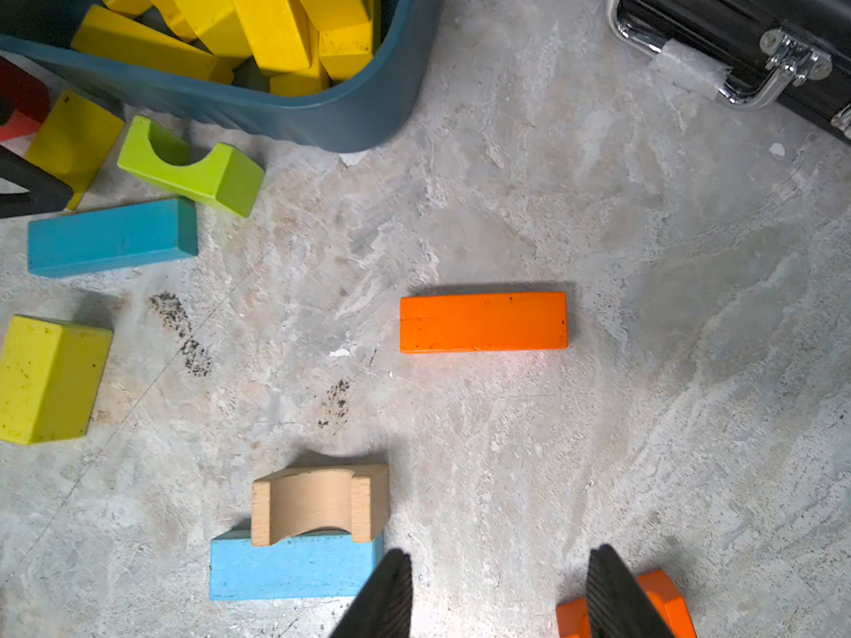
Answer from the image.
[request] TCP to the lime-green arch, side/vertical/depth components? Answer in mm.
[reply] Left: 161 mm; up: 57 mm; forward: 177 mm.
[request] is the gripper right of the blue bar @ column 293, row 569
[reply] Yes.
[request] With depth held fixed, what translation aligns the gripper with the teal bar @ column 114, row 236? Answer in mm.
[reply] Left: 212 mm; up: 25 mm.
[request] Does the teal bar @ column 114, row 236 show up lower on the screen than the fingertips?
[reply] No.
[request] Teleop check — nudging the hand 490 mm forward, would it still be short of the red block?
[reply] No.
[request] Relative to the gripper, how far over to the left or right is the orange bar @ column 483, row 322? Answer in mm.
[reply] Left: 2 mm.
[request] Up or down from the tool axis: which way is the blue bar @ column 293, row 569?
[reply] Down.
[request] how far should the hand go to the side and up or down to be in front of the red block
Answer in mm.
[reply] Left: 281 mm; up: 96 mm.
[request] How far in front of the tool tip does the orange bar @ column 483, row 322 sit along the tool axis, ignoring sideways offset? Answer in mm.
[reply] 142 mm.
